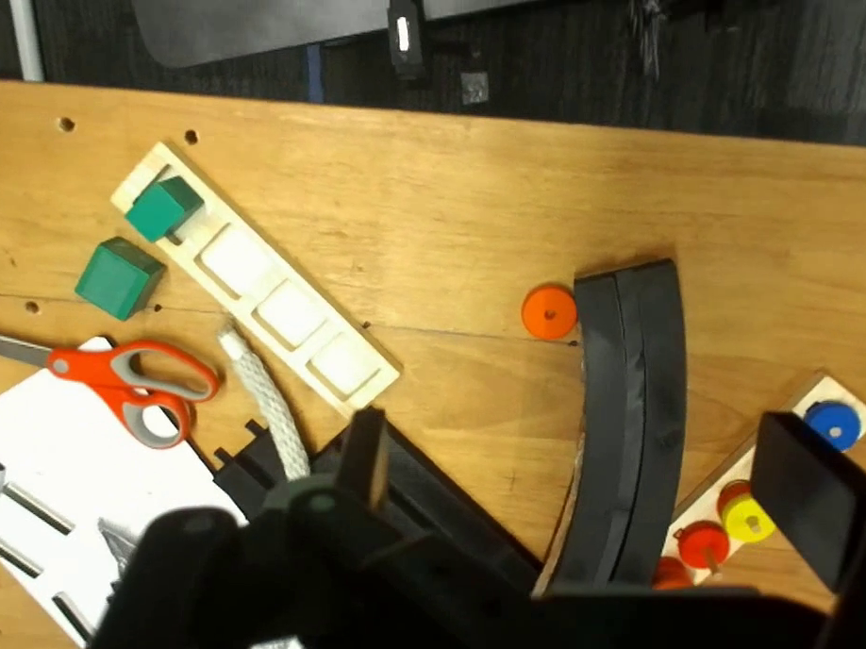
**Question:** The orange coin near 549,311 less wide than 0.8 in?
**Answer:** no

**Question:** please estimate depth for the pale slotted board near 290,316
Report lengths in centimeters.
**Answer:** 48.3 cm

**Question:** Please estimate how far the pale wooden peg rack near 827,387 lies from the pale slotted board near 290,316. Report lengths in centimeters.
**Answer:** 37.8 cm

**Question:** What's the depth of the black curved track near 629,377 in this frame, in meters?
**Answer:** 0.455 m

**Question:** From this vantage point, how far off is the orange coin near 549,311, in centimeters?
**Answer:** 47.2 cm

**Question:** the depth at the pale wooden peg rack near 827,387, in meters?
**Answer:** 0.483 m

